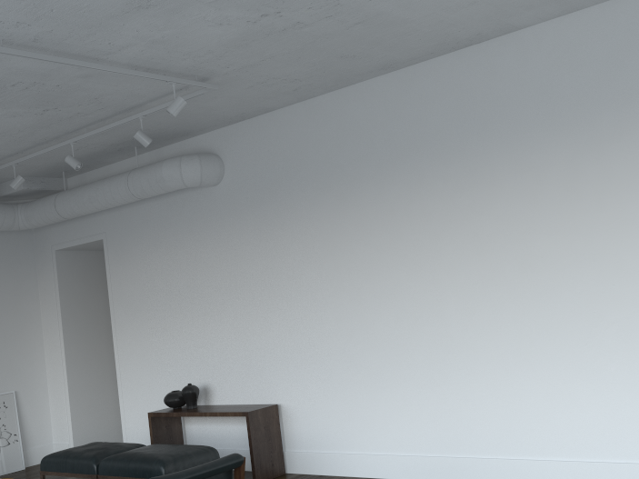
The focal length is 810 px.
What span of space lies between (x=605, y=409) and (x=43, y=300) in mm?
6713

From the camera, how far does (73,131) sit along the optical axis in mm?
7076

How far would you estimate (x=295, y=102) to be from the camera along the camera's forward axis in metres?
7.02

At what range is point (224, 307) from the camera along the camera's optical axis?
7.67 m

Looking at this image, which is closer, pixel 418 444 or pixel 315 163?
pixel 418 444

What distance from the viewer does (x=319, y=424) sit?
6.96 metres

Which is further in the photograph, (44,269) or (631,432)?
(44,269)

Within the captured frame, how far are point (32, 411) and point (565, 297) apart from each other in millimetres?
6523

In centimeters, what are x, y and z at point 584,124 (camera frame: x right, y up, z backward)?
(179, 77, -545)

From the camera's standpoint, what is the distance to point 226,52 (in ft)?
17.8

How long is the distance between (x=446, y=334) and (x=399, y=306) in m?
0.46

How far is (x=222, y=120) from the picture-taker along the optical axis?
7355 millimetres

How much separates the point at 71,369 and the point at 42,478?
8.30 ft

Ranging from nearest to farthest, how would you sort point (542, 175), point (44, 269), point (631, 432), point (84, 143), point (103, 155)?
1. point (631, 432)
2. point (542, 175)
3. point (84, 143)
4. point (103, 155)
5. point (44, 269)

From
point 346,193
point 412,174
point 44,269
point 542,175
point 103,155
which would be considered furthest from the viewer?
point 44,269

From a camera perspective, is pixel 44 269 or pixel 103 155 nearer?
pixel 103 155

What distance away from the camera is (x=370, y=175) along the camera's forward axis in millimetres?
6572

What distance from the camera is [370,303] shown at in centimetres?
660

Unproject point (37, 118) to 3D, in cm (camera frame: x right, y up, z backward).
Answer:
(-228, 98, -652)

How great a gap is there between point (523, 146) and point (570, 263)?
89cm

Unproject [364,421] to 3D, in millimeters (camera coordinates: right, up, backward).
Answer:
(374, -1498, -6655)

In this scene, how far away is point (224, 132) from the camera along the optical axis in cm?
763

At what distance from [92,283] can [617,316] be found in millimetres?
6491
